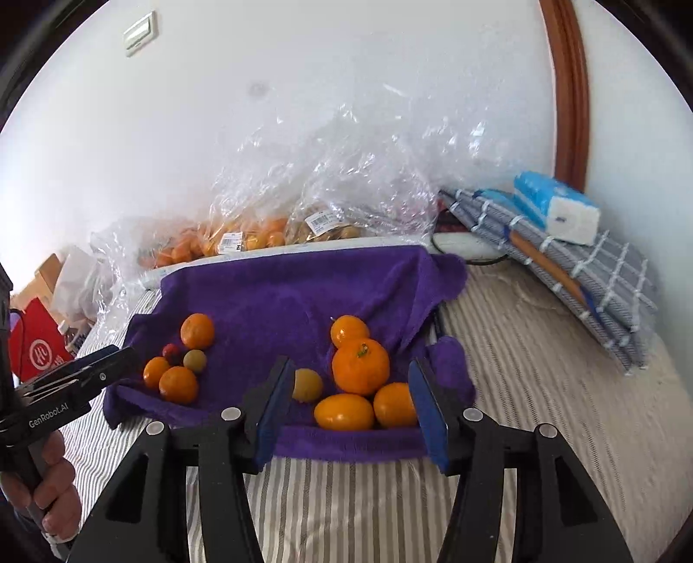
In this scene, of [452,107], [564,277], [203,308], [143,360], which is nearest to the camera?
[564,277]

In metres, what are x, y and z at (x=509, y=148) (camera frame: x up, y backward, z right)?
(0.277, -0.383, 0.299)

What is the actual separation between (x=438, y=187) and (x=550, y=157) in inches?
13.62

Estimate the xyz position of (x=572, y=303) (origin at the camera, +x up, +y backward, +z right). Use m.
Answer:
(-0.008, -0.202, 0.224)

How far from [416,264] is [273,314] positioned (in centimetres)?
16.3

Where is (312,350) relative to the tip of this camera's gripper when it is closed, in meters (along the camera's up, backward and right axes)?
(-0.014, -0.108, -0.036)

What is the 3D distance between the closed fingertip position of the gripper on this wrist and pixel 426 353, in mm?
100

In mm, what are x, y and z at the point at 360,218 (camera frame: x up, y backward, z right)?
(97, -332, 12)

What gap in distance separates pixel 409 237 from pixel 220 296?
24.8 centimetres

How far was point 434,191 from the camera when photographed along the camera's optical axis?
29.2 cm

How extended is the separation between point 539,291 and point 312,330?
0.260 meters

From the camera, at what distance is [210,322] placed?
0.257 m

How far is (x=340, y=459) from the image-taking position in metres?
0.159

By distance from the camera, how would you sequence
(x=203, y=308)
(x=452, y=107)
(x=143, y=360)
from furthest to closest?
(x=452, y=107), (x=203, y=308), (x=143, y=360)

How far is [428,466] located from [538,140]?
0.570 meters

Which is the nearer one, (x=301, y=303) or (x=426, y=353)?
(x=426, y=353)

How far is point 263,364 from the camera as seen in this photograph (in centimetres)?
23.5

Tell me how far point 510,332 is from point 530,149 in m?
0.409

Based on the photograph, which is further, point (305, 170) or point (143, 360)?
point (305, 170)

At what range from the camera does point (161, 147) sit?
371 mm

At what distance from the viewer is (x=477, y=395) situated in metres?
0.184

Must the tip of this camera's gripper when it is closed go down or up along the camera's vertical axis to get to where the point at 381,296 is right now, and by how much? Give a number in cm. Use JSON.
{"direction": "up", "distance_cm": 3.5}

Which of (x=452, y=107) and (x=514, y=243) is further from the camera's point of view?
(x=452, y=107)

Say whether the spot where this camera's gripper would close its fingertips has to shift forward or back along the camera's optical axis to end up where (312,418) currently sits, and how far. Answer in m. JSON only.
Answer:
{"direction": "forward", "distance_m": 0.058}

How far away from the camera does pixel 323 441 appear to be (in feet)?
0.485

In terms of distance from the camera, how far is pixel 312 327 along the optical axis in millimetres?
257

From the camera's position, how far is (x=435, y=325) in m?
0.217
